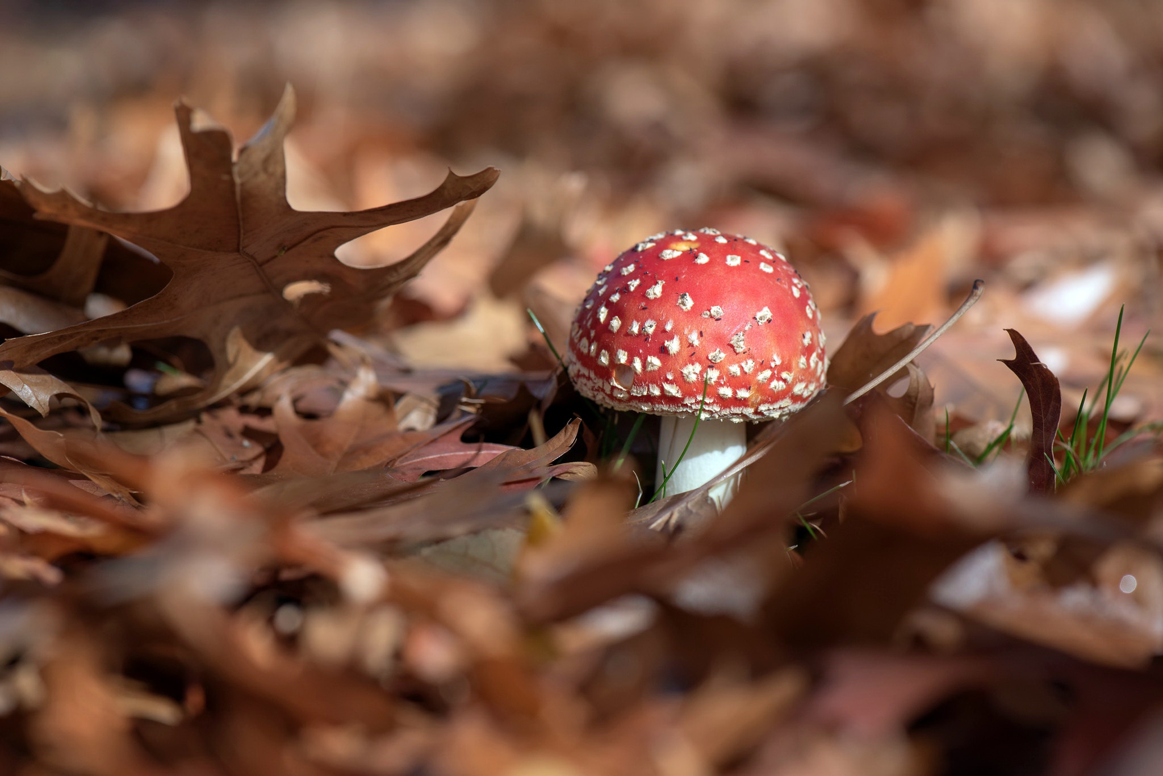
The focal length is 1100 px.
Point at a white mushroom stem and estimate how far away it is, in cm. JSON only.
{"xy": [699, 454], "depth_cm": 28.2}
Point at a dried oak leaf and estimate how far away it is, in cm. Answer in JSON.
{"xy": [1037, 410], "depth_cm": 24.4}
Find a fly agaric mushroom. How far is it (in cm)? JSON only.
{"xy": [699, 345], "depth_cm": 25.3}
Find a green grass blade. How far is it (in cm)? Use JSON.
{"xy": [687, 440], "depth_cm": 27.7}
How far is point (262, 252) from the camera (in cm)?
26.8
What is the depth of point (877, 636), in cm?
18.0
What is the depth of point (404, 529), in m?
0.196
